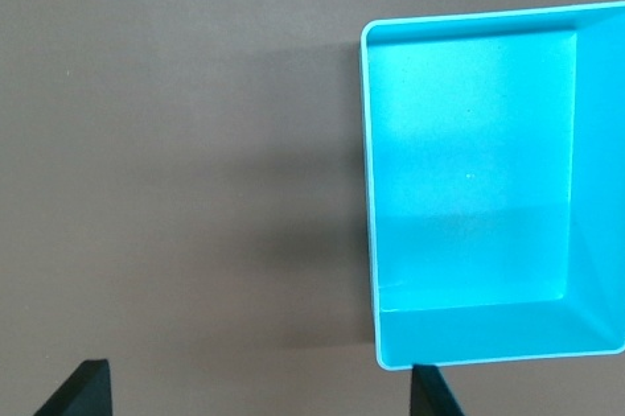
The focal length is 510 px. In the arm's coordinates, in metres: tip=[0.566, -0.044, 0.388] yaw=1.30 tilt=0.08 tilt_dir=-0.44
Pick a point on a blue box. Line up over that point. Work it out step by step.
Blue box: pixel (494, 190)
Going straight down, the gripper lands at: (289, 177)
Offset right in the image ≈ 0.220 m
Offset up in the image ≈ -0.016 m
Image right, in the arm's axes = (cos(yaw), sin(yaw)) = (cos(1.30), sin(1.30)) = (0.267, 0.964)
Image up, in the arm's axes = (-sin(yaw), cos(yaw)) = (-0.964, 0.267)
Move = offset right × image right + offset up × image up = 0.220 × (0.267, 0.964) + (-0.016) × (-0.964, 0.267) = (0.074, 0.208) m
New position = tip + move = (0.566, -0.044) + (0.074, 0.208) = (0.640, 0.164) m
Distance to move = √(0.074² + 0.208²) = 0.221 m
Lined up before moving (within 0.02 m)? 0.221 ≥ 0.02, so no
